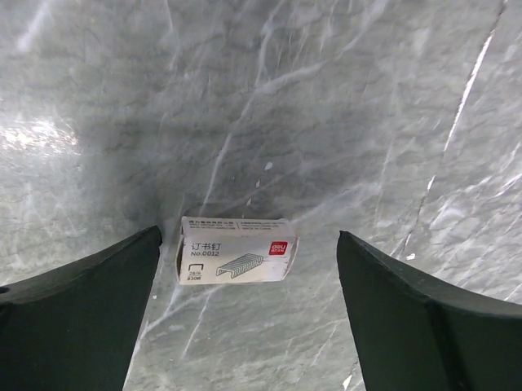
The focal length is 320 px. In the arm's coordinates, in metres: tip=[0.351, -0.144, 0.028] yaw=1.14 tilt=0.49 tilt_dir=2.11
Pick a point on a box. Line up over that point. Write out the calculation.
Box: at (220, 250)
Spot straight below the gripper: (247, 235)
Error right in the image ≈ -0.013 m
Error up in the image ≈ -0.006 m
Image right, in the arm's axes = (cos(yaw), sin(yaw)) = (cos(1.14), sin(1.14)) = (0.418, 0.909)
Image up, in the arm's axes = (-sin(yaw), cos(yaw)) = (-0.909, 0.418)
Move = error right × image right + error up × image up = -0.013 × (0.418, 0.909) + (-0.006) × (-0.909, 0.418) = (0.000, -0.014) m
Goal = tip + move = (0.351, -0.144) + (0.000, -0.014) = (0.351, -0.158) m
Length of the move = √(0.000² + (-0.014)²) = 0.014 m
Already lined up (within 0.02 m)? 0.014 < 0.02, so yes
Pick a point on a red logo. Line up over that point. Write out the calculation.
Red logo: at (278, 248)
Spot straight below the gripper: (247, 235)
Error right in the image ≈ 0.016 m
Error up in the image ≈ -0.010 m
Image right, in the arm's axes = (cos(yaw), sin(yaw)) = (cos(1.14), sin(1.14)) = (0.418, 0.909)
Image up, in the arm's axes = (-sin(yaw), cos(yaw)) = (-0.909, 0.418)
Move = error right × image right + error up × image up = 0.016 × (0.418, 0.909) + (-0.010) × (-0.909, 0.418) = (0.016, 0.010) m
Goal = tip + move = (0.351, -0.144) + (0.016, 0.010) = (0.367, -0.134) m
Length of the move = √(0.016² + 0.010²) = 0.019 m
Already lined up (within 0.02 m)? 0.019 < 0.02, so yes
